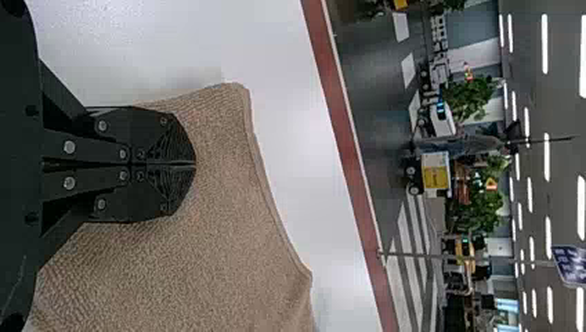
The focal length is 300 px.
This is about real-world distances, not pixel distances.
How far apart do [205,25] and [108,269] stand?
0.187 metres

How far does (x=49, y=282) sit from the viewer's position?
14.4 centimetres

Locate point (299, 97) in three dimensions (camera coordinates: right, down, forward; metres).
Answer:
(0.007, -0.080, 0.356)

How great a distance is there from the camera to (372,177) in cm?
319.5

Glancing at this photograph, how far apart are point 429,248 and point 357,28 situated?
419.1 cm

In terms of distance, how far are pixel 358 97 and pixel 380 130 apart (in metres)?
0.793

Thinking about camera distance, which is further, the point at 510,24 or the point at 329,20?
the point at 510,24

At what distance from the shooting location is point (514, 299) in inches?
257.12

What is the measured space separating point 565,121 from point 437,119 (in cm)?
201.7

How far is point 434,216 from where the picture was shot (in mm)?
6010

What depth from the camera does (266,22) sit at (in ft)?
1.014

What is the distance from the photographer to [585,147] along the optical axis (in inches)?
183.39

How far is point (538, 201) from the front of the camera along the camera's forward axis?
614.6 cm

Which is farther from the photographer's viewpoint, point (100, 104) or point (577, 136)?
point (577, 136)

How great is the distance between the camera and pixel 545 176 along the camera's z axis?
5.864 metres

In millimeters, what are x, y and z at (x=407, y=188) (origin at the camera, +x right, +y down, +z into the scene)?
(1756, 372, 4609)

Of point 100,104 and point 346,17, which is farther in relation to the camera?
point 346,17

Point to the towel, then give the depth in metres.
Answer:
(208, 255), 0.221 metres
